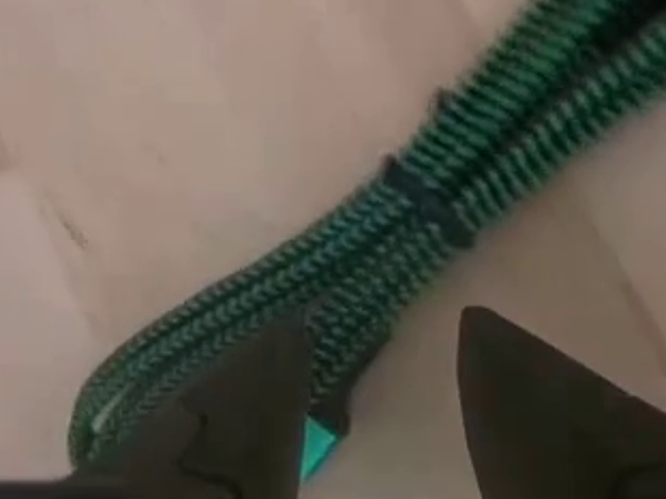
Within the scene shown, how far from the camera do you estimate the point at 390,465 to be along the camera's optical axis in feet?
0.42

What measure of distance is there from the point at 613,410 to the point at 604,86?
0.188 feet

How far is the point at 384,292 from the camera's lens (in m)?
0.12

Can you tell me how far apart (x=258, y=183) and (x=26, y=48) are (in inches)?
2.36

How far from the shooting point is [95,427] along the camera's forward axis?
0.435ft

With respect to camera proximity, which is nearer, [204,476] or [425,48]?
[204,476]

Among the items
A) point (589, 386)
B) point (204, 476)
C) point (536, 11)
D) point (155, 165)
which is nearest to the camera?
point (204, 476)

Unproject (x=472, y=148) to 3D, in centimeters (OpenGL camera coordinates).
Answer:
(2.3, 1.7, -11.5)

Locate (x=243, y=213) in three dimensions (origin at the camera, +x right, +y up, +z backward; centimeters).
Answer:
(-1.7, 0.7, -13.3)

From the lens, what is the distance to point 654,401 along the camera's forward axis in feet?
0.38

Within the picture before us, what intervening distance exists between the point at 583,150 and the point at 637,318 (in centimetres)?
2.9

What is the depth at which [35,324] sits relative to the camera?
5.72 inches

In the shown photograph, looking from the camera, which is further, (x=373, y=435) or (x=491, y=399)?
(x=373, y=435)

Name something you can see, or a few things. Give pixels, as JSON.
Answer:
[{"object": "green cable", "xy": [502, 150]}]

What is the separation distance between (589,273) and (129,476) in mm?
87

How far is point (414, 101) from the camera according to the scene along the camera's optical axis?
124 mm

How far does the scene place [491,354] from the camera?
0.298 feet

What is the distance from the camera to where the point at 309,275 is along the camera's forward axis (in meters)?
0.12
